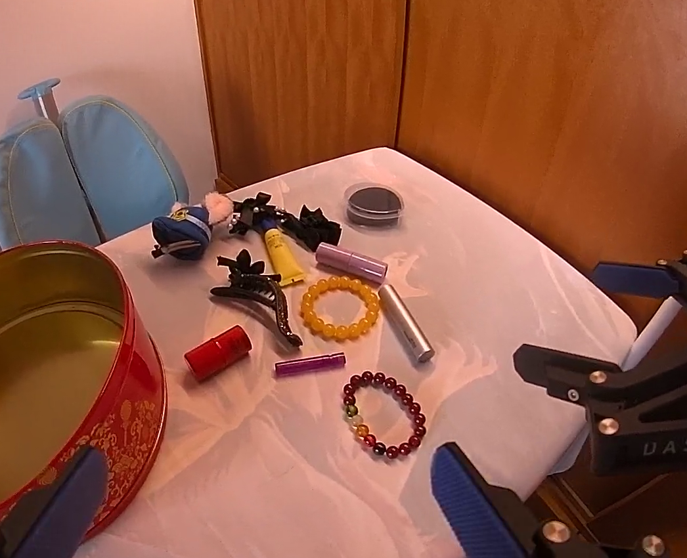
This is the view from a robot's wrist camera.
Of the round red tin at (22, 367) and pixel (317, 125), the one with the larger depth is pixel (317, 125).
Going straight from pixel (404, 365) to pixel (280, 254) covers 174 mm.
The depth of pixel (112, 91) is 921 mm.
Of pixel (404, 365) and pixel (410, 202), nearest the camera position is pixel (404, 365).
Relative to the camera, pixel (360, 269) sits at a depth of 412 mm.
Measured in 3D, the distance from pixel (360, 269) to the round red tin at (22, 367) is 354 mm.
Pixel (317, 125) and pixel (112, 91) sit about 626 mm from each other.
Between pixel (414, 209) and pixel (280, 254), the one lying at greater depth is pixel (414, 209).
